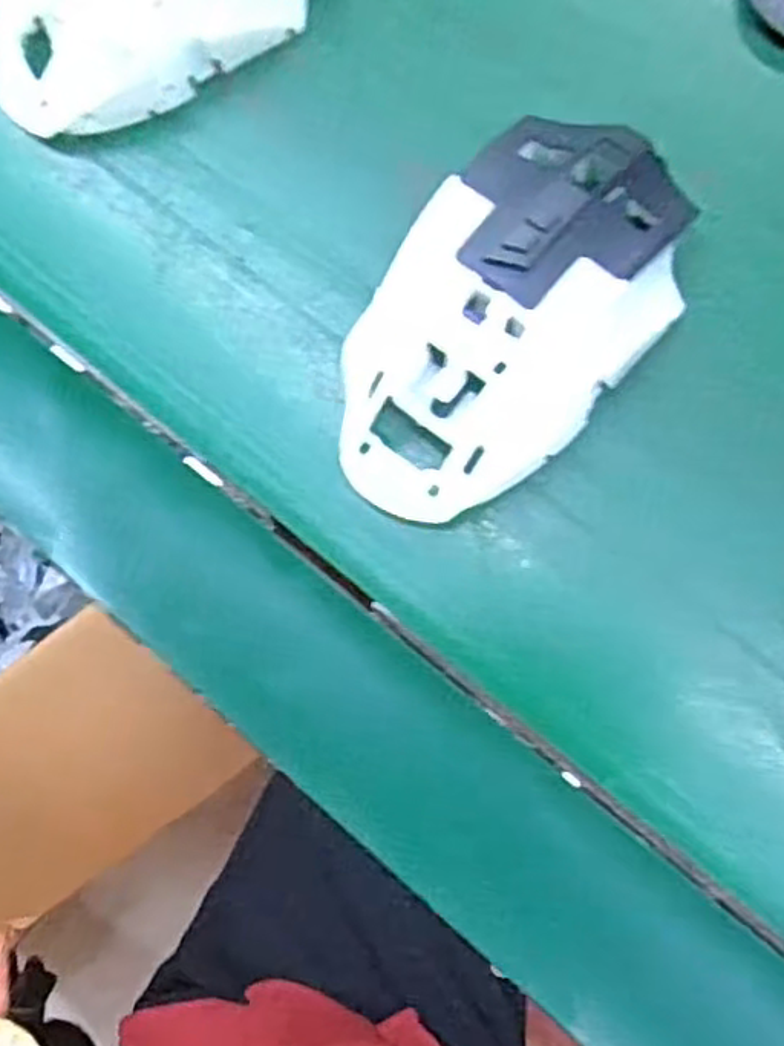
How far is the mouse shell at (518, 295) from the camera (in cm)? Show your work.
Edges: (650, 142), (352, 489)
Real span ≈ 12.1 cm
Span in the image = √((650 − 352)² + (489 − 142)²) = 457 px
Focal length ≈ 940 px
Distance from the camera = focal length × real span ÷ span in the image = 940 × 12.1 ÷ 457 = 24.9 cm
